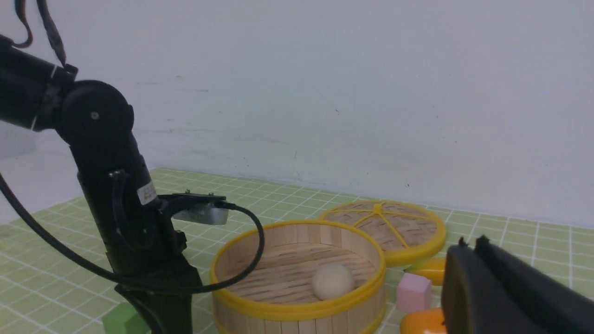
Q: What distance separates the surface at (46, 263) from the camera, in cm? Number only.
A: 67.5
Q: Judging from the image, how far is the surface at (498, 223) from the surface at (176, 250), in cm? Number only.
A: 55.2
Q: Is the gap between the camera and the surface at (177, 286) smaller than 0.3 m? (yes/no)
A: no
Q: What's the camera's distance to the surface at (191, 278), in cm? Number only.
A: 37.6
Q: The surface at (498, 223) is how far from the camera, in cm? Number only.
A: 71.5
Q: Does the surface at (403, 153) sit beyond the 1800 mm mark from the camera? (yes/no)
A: no
